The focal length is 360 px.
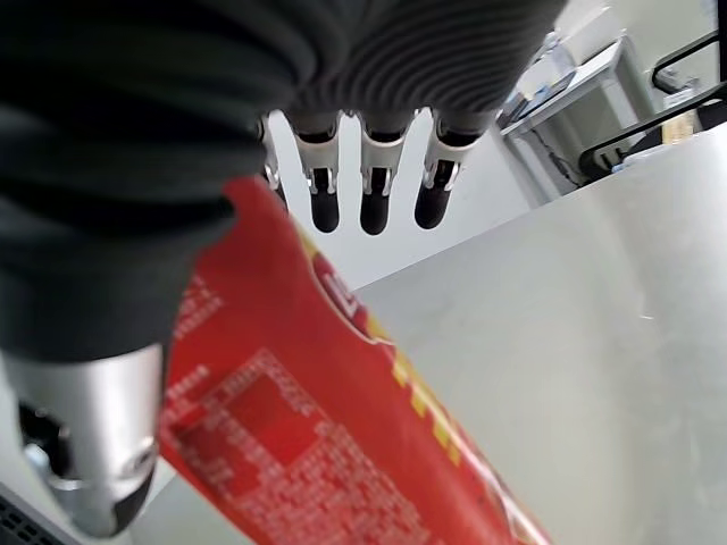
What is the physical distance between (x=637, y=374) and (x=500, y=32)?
0.730 ft

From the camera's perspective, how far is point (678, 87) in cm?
107.5

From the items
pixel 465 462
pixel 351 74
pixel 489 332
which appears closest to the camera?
pixel 351 74

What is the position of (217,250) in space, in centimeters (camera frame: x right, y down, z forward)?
(-2.9, -0.9, 8.0)

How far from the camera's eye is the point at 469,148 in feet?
0.440

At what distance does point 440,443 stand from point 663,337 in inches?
8.02

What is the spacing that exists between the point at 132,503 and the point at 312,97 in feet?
0.298

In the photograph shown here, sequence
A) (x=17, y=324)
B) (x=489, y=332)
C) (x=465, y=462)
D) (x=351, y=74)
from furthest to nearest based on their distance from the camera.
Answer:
(x=489, y=332) > (x=465, y=462) > (x=351, y=74) > (x=17, y=324)

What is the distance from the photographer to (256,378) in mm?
83

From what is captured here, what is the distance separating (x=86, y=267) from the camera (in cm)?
4.6

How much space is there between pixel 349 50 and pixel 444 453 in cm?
9.3

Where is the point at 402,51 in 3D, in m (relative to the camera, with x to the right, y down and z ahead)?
(0.011, -0.045, 0.069)

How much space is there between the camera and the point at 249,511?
0.086m

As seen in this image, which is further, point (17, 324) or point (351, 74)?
point (351, 74)

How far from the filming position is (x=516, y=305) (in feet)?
1.105

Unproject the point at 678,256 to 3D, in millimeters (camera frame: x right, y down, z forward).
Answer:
(229, -23, 247)

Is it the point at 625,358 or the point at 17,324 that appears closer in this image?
the point at 17,324

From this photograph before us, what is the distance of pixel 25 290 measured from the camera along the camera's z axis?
46mm

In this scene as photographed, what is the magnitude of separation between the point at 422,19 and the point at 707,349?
0.235m

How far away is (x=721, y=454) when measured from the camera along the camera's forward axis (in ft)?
0.507

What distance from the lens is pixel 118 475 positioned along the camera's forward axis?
0.207 feet

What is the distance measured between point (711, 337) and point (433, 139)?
0.635 feet
